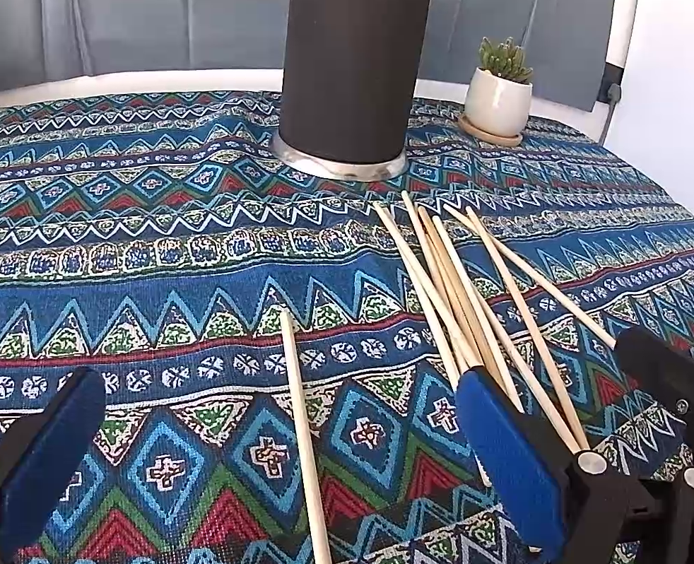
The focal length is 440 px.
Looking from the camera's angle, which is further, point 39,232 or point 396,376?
point 39,232

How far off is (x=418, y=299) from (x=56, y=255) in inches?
7.74

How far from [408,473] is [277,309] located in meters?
0.097

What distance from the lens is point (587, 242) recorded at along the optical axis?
1.031ft

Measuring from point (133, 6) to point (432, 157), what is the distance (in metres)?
0.430

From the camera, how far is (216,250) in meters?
0.227

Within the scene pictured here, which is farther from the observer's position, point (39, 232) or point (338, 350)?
point (39, 232)

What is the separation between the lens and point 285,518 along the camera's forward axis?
12.7cm

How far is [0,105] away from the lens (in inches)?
17.25

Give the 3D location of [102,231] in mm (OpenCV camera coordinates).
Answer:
(-142, -28, 225)

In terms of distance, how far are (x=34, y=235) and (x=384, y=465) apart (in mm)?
229

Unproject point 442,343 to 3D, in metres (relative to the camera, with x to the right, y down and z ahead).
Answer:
(0.045, 0.029, 0.200)

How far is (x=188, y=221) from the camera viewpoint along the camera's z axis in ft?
0.811

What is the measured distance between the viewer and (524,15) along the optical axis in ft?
1.984

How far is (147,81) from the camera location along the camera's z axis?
1.670ft

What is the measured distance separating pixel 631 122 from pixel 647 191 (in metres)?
0.412

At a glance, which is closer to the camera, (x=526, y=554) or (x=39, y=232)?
(x=526, y=554)

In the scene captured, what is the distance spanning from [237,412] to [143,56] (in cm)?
53.5

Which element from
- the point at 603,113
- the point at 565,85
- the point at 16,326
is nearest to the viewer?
the point at 16,326

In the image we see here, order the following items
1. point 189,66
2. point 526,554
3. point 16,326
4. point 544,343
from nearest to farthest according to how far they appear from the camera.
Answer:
point 526,554 < point 16,326 < point 544,343 < point 189,66

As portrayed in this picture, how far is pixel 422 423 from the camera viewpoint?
167 mm

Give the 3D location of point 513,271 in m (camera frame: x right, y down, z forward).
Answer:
(0.107, -0.005, 0.265)

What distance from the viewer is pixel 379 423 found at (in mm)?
164
